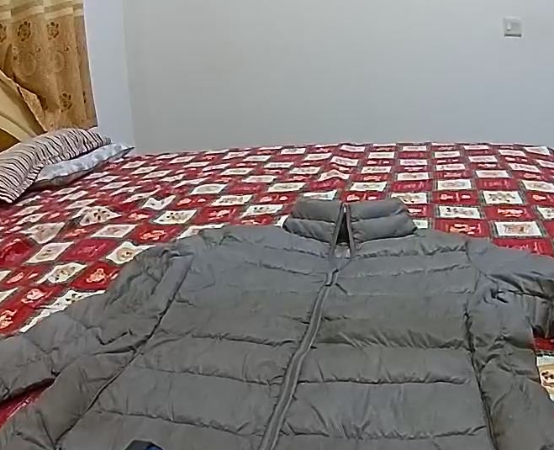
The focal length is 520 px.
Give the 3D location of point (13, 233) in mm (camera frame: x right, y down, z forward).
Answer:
(-650, -1, 1161)

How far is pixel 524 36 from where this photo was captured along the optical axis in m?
2.257

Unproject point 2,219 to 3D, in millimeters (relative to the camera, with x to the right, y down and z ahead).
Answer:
(-799, -40, 1354)

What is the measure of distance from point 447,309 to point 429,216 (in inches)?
16.71

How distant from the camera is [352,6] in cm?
244.8

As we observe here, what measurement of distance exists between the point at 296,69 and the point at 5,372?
2.327 meters

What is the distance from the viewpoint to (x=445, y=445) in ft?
1.170

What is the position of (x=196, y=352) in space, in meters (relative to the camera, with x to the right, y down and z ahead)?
(-0.086, 0.128, 0.526)

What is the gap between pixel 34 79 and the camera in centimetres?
201.0

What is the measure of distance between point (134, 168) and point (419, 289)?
135.0 cm

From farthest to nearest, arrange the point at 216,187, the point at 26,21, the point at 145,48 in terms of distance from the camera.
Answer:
the point at 145,48, the point at 26,21, the point at 216,187

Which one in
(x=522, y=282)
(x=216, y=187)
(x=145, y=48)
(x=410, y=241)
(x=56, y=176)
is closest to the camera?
(x=522, y=282)

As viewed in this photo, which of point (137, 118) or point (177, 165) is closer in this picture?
point (177, 165)

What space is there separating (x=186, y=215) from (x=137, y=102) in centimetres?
202.2

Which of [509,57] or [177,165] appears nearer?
[177,165]

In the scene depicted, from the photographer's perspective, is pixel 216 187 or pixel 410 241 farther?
pixel 216 187

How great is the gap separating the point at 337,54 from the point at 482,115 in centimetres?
79.5

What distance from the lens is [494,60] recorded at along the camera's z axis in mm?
2337

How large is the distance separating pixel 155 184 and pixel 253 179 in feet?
0.973

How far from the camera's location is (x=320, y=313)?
0.583 metres

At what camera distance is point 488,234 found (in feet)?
2.705

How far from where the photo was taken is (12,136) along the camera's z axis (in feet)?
6.270

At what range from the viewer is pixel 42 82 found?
203.9 cm
